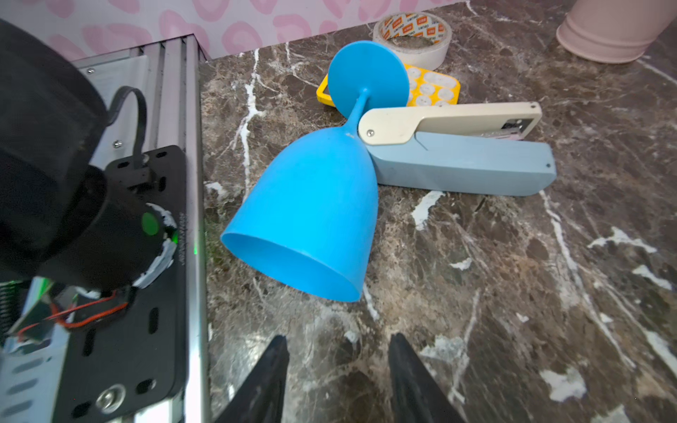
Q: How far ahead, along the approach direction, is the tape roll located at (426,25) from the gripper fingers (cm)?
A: About 30.9 cm, forward only.
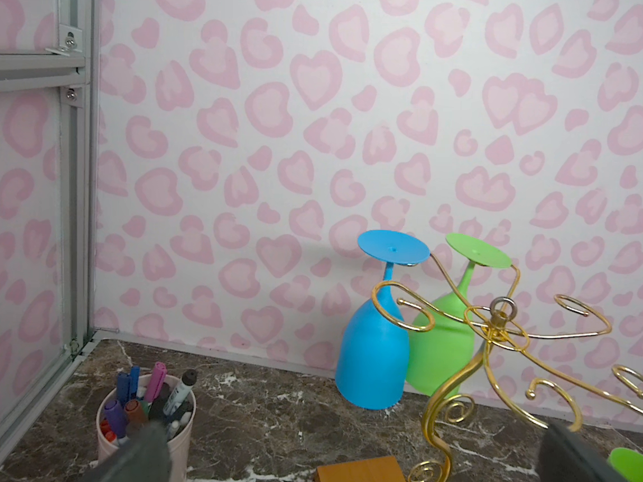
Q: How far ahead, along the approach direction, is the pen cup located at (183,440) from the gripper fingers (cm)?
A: About 19.9 cm, forward only.
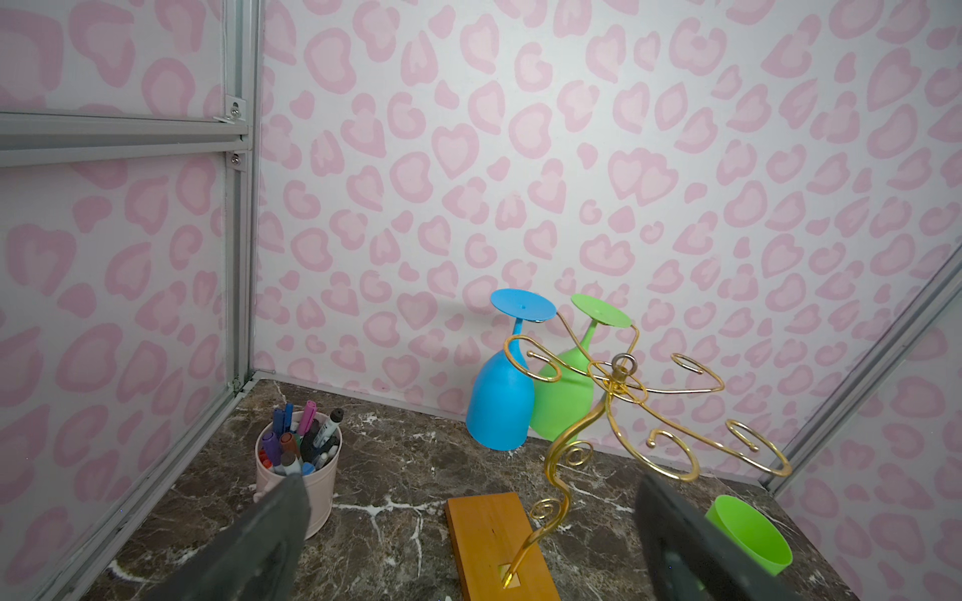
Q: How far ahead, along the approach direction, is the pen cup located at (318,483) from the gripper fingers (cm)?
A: About 19.6 cm, forward only.
